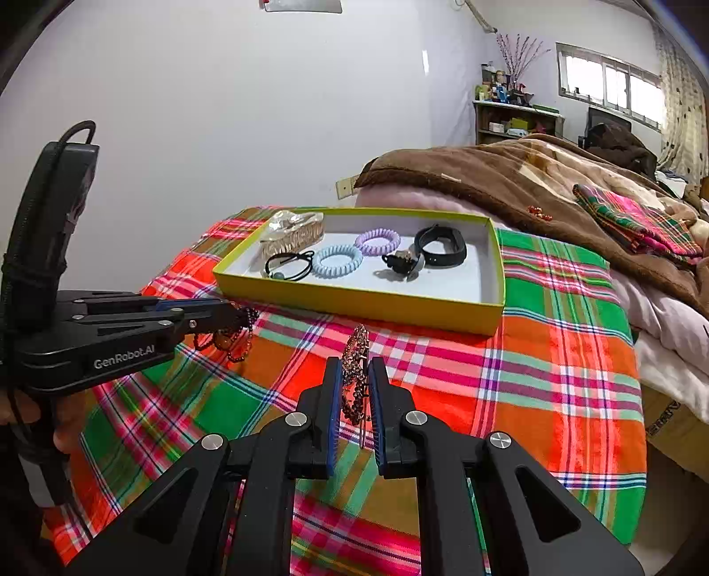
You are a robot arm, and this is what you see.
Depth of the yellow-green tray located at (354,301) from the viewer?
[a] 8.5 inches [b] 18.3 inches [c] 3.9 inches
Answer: [a]
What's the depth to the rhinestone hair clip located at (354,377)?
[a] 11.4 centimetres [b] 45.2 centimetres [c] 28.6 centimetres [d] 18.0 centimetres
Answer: [a]
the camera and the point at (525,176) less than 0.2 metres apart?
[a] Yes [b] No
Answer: [b]
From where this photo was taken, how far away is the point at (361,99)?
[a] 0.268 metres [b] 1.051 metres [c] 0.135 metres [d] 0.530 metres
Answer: [b]
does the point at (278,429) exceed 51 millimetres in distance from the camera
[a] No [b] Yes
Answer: [b]
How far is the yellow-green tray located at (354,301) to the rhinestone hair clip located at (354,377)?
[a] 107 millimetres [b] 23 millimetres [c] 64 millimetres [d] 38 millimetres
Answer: [a]
